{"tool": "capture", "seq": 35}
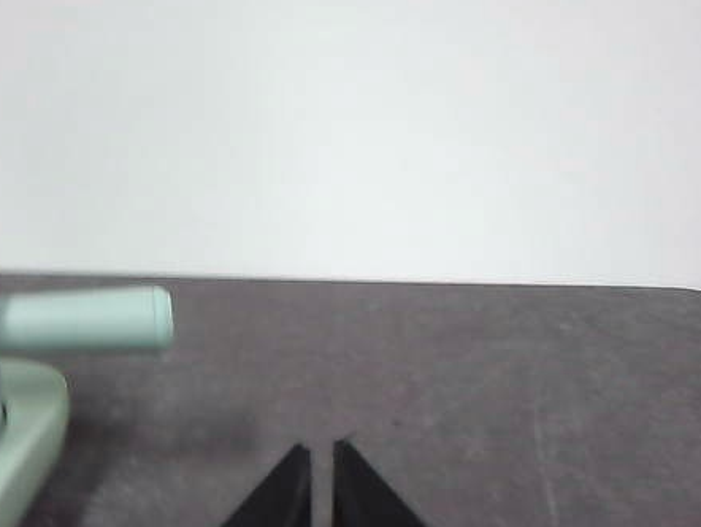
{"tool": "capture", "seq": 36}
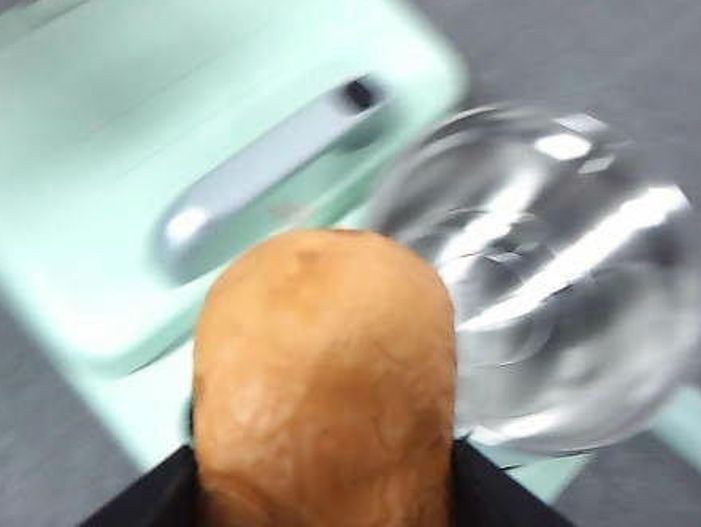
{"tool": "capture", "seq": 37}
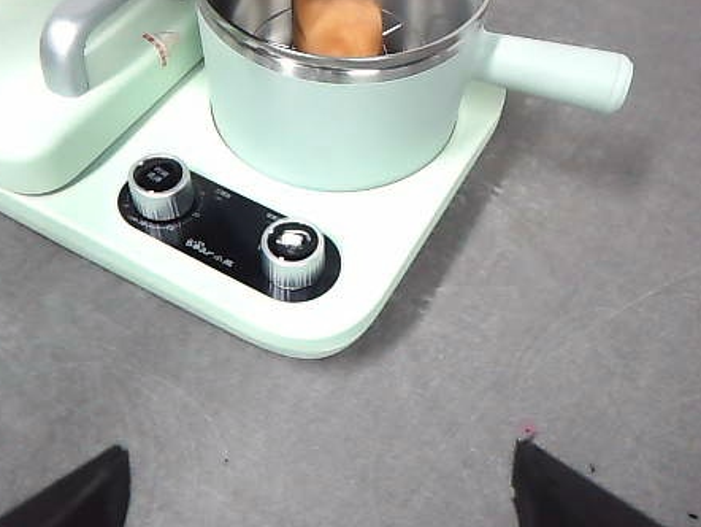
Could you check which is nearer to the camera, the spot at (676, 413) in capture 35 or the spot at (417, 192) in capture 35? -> Pretty sure it's the spot at (676, 413) in capture 35.
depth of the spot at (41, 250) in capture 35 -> I'd say 71.9 centimetres.
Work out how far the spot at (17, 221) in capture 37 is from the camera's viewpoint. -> About 41.5 centimetres from the camera.
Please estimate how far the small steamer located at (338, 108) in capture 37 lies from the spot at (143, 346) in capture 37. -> Close to 17.4 centimetres.
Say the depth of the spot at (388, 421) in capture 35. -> It's 47.5 centimetres away.
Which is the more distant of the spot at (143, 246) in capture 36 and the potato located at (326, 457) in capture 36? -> The spot at (143, 246) in capture 36 lies farther out.
